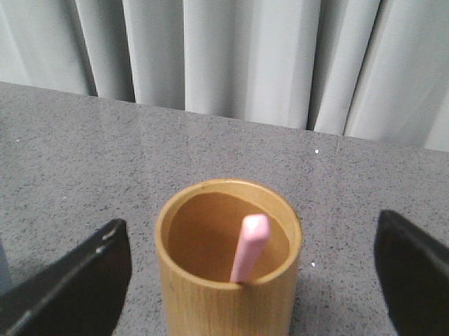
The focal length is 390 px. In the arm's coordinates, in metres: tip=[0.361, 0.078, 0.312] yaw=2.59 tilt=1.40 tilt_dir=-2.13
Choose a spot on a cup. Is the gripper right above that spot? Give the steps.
Cup: at (199, 223)
Where the gripper would land: (260, 244)
Offset right in the image ≈ -0.039 m
Offset up in the image ≈ 0.107 m
Image right, in the arm's axes = (cos(yaw), sin(yaw)) = (cos(2.59), sin(2.59)) = (-0.852, 0.524)
Image up, in the arm's axes = (-sin(yaw), cos(yaw)) = (-0.524, -0.852)
Move = offset right × image right + offset up × image up = -0.039 × (-0.852, 0.524) + 0.107 × (-0.524, -0.852) = (-0.023, -0.112) m
Target = tip + move = (0.361, 0.078) + (-0.023, -0.112) = (0.338, -0.034) m
Length of the move = √((-0.023)² + (-0.112)²) = 0.114 m
Lined up (within 0.02 m)? 0.114 ≥ 0.02, so no
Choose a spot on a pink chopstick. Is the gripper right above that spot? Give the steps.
Pink chopstick: at (255, 231)
Where the gripper would land: (260, 244)
Offset right in the image ≈ -0.002 m
Offset up in the image ≈ -0.005 m (as if seen from straight overhead; perspective puts the point's pixel above the landing spot)
Image right, in the arm's axes = (cos(yaw), sin(yaw)) = (cos(2.59), sin(2.59)) = (-0.852, 0.524)
Image up, in the arm's axes = (-sin(yaw), cos(yaw)) = (-0.524, -0.852)
Move = offset right × image right + offset up × image up = -0.002 × (-0.852, 0.524) + (-0.005) × (-0.524, -0.852) = (0.004, 0.003) m
Target = tip + move = (0.361, 0.078) + (0.004, 0.003) = (0.365, 0.081) m
Length of the move = √(0.004² + 0.003²) = 0.005 m
Lined up (within 0.02 m)? 0.005 < 0.02, so yes
